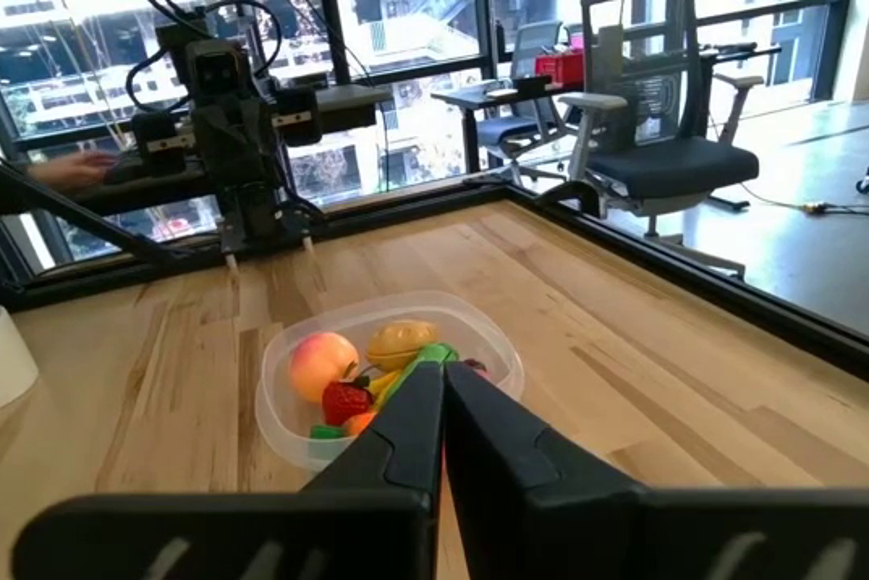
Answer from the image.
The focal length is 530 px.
Prompt: From where this photo was taken, how far away is the peach-coloured ball?
[A] 0.384 meters
[B] 0.178 meters
[C] 0.826 meters
Response: A

Prompt: How about the peach-coloured ball, does it exceed 0.02 meters across?
[A] No
[B] Yes
Response: B

